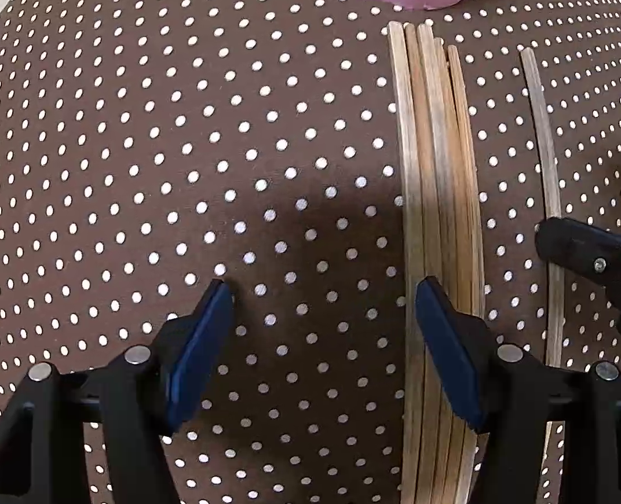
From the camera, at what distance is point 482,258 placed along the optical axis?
131 millimetres

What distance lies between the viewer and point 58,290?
4.86 inches

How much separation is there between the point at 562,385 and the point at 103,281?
0.506 feet

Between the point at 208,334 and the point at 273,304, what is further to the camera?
the point at 273,304

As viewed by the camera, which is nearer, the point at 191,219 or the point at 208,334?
the point at 208,334

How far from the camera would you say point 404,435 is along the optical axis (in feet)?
0.424

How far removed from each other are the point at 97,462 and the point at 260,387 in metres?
0.093

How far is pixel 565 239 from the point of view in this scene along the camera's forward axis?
0.372ft

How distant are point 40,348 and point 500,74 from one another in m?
0.247

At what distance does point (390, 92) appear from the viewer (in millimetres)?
132

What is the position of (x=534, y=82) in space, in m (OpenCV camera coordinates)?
(0.110, -0.079, 0.135)

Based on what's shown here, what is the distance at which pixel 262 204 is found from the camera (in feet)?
0.422

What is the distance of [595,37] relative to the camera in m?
0.140

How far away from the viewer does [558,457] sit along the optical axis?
0.448 ft

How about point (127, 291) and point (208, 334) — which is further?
point (127, 291)

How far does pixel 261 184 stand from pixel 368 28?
8.4 centimetres

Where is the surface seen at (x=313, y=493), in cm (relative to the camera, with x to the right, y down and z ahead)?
(0.0, 10.5, 12.8)

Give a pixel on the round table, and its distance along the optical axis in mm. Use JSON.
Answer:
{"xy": [119, 126], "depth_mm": 125}
